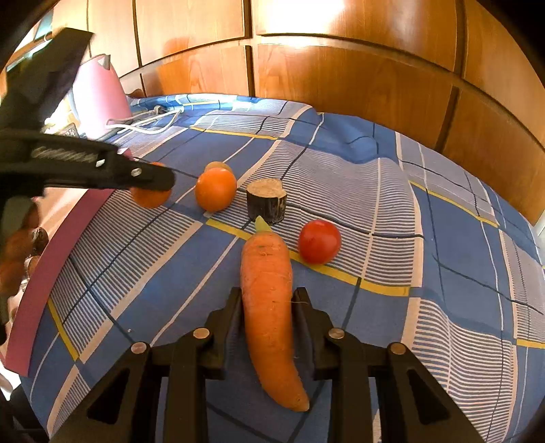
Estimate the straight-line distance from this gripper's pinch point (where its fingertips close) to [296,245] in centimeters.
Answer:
4.1

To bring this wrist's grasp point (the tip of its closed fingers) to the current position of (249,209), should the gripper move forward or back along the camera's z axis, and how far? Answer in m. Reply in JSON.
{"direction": "forward", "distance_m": 0.035}

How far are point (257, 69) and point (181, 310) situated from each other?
433 millimetres

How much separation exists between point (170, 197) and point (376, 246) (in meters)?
0.190

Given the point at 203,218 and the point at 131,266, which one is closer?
the point at 131,266

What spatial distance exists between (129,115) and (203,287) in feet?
1.787

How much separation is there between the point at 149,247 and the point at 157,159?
6.24 inches

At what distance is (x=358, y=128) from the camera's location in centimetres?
26.2

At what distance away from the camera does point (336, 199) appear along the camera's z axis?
7.05 inches

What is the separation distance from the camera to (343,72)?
0.855 feet

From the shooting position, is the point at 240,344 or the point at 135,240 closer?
the point at 240,344

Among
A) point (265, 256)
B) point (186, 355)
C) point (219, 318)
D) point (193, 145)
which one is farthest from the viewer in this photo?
point (193, 145)

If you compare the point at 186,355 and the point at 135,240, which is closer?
the point at 186,355

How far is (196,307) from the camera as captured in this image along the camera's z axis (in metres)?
0.118

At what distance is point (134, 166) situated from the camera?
0.109m

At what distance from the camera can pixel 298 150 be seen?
23.5 cm

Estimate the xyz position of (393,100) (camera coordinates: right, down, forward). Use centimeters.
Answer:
(21.6, -23.8, 25.5)

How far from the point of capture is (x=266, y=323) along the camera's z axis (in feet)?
0.315

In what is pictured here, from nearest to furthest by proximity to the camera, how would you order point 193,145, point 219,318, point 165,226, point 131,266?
point 219,318 < point 131,266 < point 165,226 < point 193,145

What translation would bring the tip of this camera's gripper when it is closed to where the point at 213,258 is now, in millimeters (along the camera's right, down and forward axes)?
(-39, -22, 13)

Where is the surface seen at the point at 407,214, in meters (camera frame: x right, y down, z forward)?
(0.116, -0.019, 0.147)

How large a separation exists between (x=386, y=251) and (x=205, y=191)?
146 millimetres

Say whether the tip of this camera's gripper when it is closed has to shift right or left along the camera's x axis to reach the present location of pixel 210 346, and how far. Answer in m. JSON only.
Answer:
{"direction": "left", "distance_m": 0.024}

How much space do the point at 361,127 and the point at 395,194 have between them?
160mm

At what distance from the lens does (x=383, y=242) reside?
144mm

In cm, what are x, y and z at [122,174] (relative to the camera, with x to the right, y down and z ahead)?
(-8.8, -3.8, 9.9)

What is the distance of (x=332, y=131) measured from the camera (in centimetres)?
25.8
